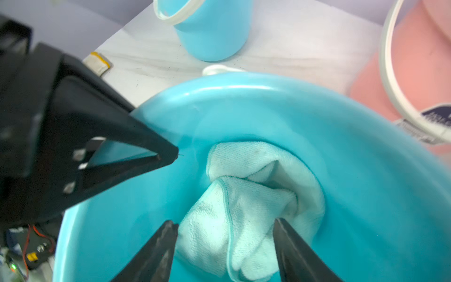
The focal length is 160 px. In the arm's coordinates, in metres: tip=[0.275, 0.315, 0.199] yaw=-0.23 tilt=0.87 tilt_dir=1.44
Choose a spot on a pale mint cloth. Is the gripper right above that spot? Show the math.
Pale mint cloth: pixel (246, 202)
Going straight down, the gripper lands at: (233, 220)
Offset right in the image ≈ 0.015 m
Offset up in the image ≈ 0.018 m
Image right, in the arm's axes = (cos(yaw), sin(yaw)) = (cos(-0.23), sin(-0.23)) = (0.974, -0.228)
Image up, in the arm's axes = (-sin(yaw), cos(yaw)) = (0.228, 0.974)
Move = offset right * image right + offset up * image up = 0.015 * (0.974, -0.228) + 0.018 * (0.228, 0.974) = (0.019, 0.014) m
Goal = tip + move = (0.275, 0.315) + (0.019, 0.014) = (0.294, 0.329) m
Length of the move = sqrt(0.019^2 + 0.014^2) = 0.024 m
Lined up (within 0.02 m)? 0.024 >= 0.02, so no
